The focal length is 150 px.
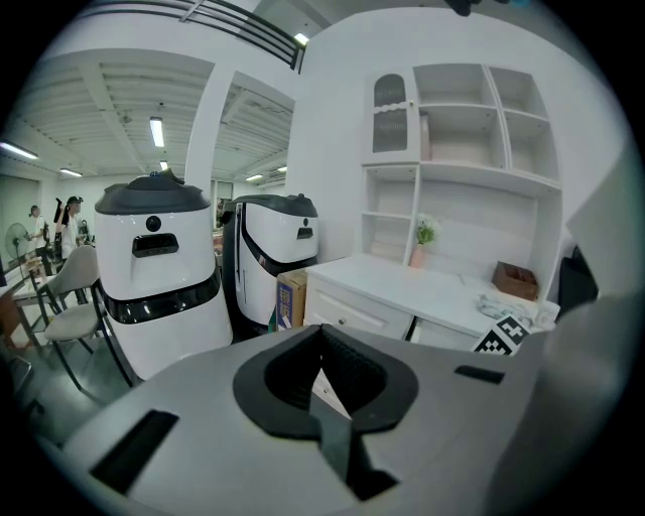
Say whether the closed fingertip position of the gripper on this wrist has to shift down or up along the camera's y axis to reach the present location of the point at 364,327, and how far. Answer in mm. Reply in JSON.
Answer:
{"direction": "down", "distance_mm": 178}

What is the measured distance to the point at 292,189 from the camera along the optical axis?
4.708ft

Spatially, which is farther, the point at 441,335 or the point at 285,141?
the point at 285,141

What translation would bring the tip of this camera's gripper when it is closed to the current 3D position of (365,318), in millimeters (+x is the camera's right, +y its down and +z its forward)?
(133, 148, 336)

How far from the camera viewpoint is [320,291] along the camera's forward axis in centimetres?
55.7

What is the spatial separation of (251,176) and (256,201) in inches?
179.98

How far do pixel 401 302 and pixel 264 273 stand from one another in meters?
0.73

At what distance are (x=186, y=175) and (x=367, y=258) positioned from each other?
1420mm

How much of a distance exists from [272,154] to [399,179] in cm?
366.8

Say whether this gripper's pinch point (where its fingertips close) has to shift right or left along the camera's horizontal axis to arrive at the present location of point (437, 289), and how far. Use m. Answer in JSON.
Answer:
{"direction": "right", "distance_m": 0.422}

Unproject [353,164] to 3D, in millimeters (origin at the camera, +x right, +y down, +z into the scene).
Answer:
(233, -645, 979)

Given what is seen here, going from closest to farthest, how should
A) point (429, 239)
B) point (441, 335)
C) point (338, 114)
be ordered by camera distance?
point (441, 335) → point (429, 239) → point (338, 114)

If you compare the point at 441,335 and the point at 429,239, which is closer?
the point at 441,335

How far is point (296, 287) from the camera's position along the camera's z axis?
0.61 m

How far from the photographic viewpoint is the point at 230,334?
718mm

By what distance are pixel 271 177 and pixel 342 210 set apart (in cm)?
442.1

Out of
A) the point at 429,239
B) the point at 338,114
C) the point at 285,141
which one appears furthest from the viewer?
the point at 285,141

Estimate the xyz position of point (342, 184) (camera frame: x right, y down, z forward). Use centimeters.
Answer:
(16.0, -52.2, 106.4)

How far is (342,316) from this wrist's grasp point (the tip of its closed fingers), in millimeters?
431

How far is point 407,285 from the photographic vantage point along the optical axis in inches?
19.52

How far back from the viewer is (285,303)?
0.67m

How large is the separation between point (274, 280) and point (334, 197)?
0.76 meters

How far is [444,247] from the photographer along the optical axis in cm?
70.9

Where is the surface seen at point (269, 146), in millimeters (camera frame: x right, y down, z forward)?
(-1131, -2413, 2865)

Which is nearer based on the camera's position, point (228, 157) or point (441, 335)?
point (441, 335)

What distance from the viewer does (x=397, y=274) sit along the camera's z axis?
606mm

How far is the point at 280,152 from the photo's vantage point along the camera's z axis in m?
3.17
